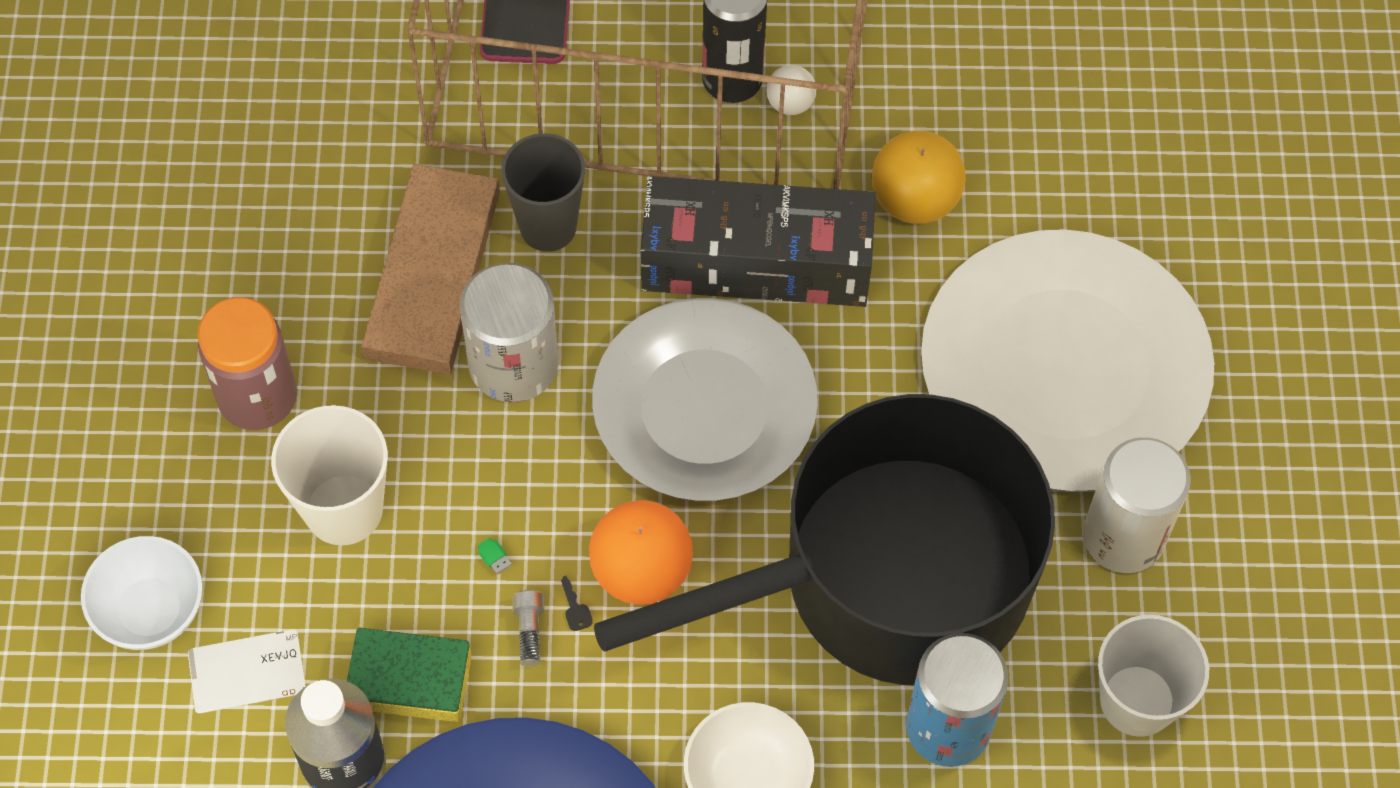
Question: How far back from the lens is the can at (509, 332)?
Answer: 2.07 m

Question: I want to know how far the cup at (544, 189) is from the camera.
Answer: 2.23 m

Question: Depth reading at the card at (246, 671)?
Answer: 2.06 m

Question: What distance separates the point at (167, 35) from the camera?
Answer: 2.32 m

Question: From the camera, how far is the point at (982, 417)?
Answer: 2.04 m

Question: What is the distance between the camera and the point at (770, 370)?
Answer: 2.17 m

